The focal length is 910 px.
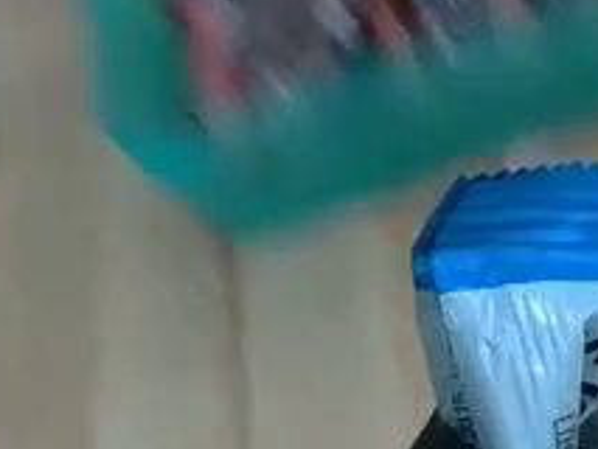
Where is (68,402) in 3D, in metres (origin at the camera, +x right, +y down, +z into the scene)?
(-0.067, 0.054, 0.284)

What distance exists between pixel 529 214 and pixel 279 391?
7.16 inches

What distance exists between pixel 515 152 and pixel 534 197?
0.615ft

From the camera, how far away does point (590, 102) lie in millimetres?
264

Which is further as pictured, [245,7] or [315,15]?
[245,7]

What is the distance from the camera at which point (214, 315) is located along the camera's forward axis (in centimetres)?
28.5

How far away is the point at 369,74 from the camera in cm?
23.6

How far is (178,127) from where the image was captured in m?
0.25

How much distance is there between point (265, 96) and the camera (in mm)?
243

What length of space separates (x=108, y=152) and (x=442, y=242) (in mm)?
251

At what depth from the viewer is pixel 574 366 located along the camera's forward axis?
0.09 m

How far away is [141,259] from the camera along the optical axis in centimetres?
30.3

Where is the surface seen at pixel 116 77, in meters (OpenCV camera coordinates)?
(-0.048, -0.040, 0.267)

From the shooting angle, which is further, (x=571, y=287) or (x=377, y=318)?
(x=377, y=318)

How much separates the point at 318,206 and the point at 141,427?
0.272 ft

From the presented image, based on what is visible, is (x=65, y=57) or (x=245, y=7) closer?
(x=245, y=7)

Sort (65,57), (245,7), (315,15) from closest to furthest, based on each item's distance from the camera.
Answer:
(315,15)
(245,7)
(65,57)

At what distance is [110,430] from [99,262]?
0.06m

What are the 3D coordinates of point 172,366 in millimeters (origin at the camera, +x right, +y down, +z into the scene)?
(-37, 43, 281)

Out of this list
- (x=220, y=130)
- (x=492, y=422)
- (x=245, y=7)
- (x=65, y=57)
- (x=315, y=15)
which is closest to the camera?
(x=492, y=422)

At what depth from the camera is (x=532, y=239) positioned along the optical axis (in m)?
0.09

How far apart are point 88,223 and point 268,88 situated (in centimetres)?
10.0

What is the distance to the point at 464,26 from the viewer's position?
238 millimetres
